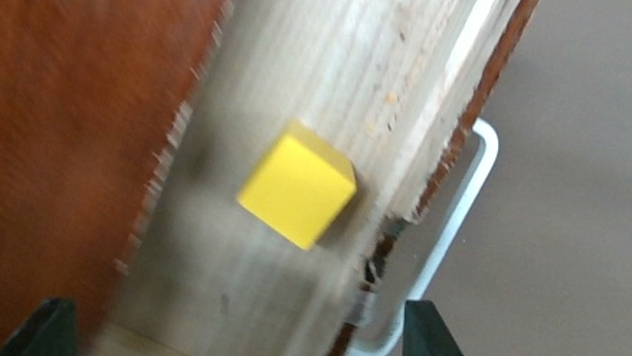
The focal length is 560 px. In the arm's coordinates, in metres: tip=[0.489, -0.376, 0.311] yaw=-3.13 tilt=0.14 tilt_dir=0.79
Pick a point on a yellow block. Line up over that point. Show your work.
Yellow block: at (298, 188)
Going straight down, the gripper lands at: (284, 171)
Offset right in the image: about 0.008 m
Offset up in the image: about -0.009 m
Image right, in the arm's axes = (cos(yaw), sin(yaw)) = (cos(-3.13), sin(-3.13)) = (-1.000, -0.012)
Image up, in the arm's axes = (-sin(yaw), cos(yaw)) = (0.012, -1.000)
Move = offset right * image right + offset up * image up = 0.008 * (-1.000, -0.012) + (-0.009) * (0.012, -1.000) = (-0.008, 0.009) m
Target = tip + move = (0.489, -0.376) + (-0.008, 0.009) = (0.481, -0.367) m
Distance to move = sqrt((-0.008)^2 + 0.009^2) = 0.012 m
Already lined up (within 0.02 m)? 0.012 < 0.02, so yes
